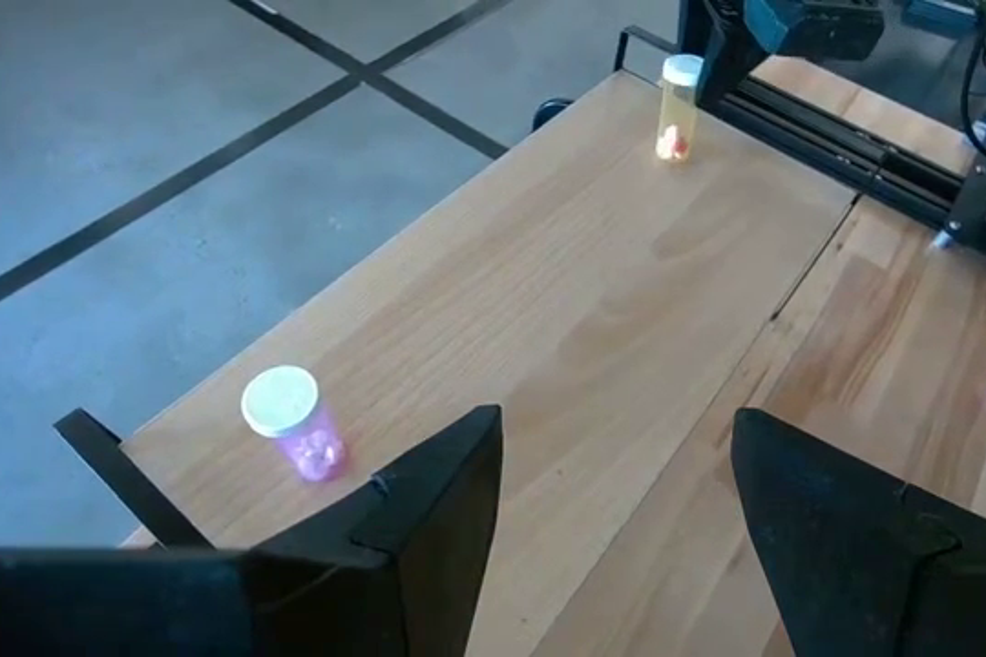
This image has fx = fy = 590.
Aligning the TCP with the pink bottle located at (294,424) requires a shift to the left.
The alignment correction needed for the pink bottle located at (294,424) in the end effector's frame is 11 centimetres to the left and 5 centimetres down.
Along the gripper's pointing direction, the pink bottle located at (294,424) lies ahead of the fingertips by 9 centimetres.
